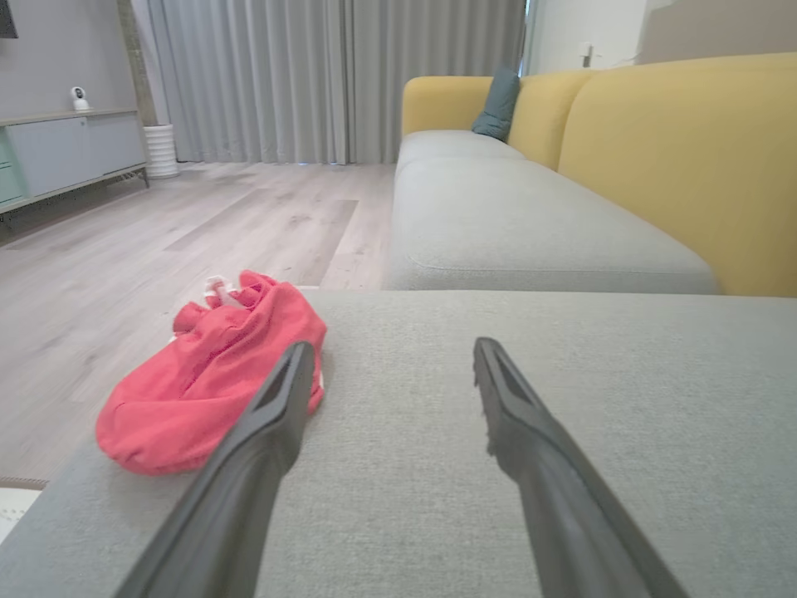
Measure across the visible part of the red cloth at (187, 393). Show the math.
Actual span ≈ 17.0 cm
Edges: (100, 444), (318, 318)
Span in the image = √((318 − 100)² + (444 − 318)²) = 252 px
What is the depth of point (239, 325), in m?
0.284
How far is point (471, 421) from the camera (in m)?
0.295
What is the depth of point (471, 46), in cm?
326.3
